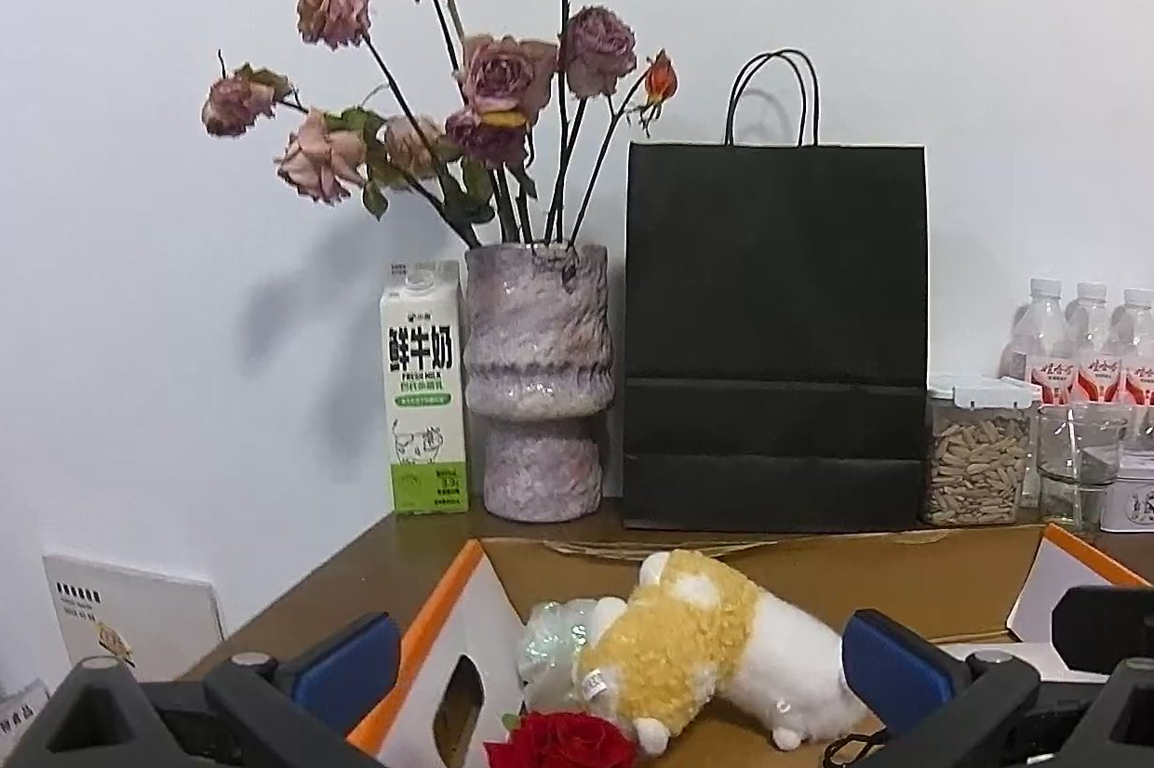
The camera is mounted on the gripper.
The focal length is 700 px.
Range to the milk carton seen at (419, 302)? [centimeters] 60.5 cm
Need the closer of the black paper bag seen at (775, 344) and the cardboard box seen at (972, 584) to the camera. the cardboard box
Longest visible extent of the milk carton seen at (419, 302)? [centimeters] 23.3 cm
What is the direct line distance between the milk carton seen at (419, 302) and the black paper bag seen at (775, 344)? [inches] 12.5 in
